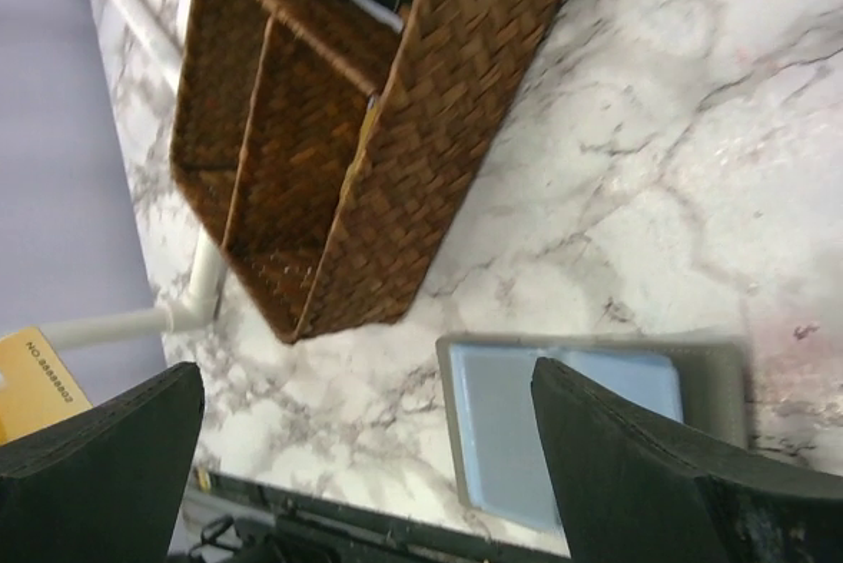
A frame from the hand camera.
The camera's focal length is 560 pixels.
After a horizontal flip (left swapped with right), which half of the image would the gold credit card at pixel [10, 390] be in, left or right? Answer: right
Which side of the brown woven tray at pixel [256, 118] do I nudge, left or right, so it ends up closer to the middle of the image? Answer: left
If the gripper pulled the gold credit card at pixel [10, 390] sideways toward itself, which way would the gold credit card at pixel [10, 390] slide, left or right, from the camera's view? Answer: right
